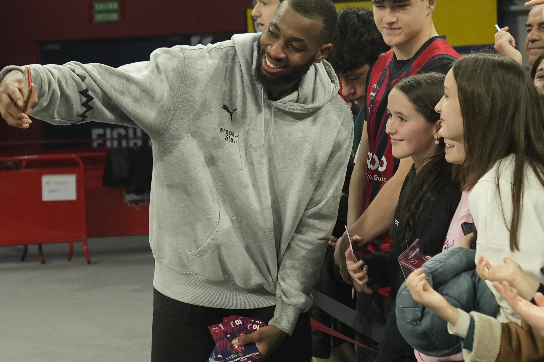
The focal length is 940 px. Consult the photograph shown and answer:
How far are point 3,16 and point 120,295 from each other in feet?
32.6

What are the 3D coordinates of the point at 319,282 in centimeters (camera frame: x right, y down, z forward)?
(18, 39, 361)

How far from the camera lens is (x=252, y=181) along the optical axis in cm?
300

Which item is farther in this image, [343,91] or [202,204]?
[343,91]

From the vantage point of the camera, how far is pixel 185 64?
2947 millimetres

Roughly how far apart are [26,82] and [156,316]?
948 millimetres

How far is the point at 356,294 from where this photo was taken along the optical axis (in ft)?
11.2

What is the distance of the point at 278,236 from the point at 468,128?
2.89ft

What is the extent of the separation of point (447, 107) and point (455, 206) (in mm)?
381

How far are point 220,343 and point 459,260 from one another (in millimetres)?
940

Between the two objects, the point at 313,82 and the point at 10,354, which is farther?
the point at 10,354

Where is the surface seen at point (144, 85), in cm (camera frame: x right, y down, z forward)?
(-38, -29, 283)

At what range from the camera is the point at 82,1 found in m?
15.9

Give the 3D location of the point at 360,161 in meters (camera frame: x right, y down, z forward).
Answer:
(0.32, -0.07, 3.41)

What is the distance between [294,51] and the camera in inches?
114

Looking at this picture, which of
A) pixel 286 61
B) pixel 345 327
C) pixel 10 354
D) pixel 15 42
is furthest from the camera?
pixel 15 42

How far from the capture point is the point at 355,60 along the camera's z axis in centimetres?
386

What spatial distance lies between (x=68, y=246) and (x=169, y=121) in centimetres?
815

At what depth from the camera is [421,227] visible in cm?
275

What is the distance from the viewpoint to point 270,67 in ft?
9.66

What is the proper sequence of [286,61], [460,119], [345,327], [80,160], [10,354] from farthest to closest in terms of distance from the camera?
[80,160]
[10,354]
[345,327]
[286,61]
[460,119]

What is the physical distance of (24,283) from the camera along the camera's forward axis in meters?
8.54
